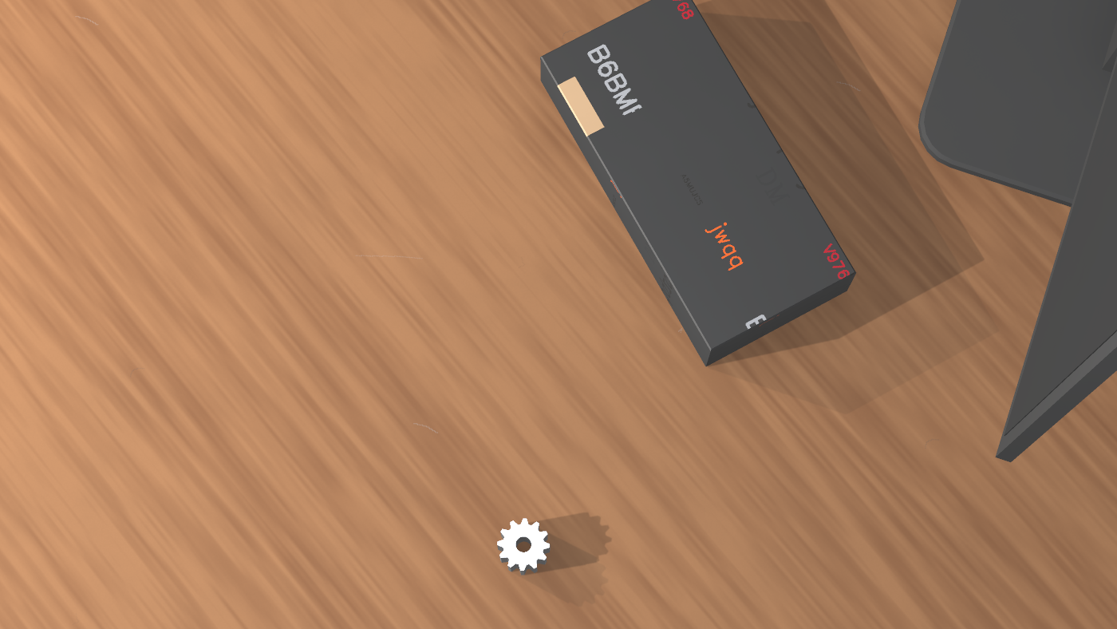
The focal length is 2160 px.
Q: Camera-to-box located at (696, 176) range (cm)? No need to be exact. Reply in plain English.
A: The camera depth at the box located at (696, 176) is 119 cm.
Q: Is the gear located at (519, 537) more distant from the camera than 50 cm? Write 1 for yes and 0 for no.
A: 1
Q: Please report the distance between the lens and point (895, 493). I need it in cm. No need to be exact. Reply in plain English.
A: Looking through the camera, point (895, 493) is about 119 cm away.
